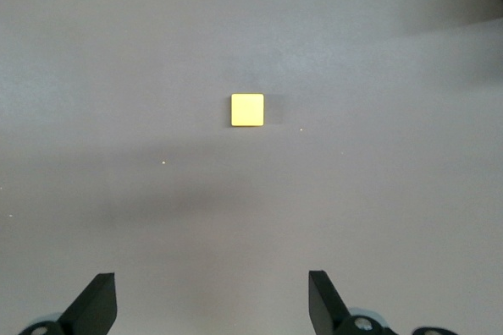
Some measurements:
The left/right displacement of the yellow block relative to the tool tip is 3.5 centimeters to the right.
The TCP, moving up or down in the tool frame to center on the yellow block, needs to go 10.1 centimeters up.
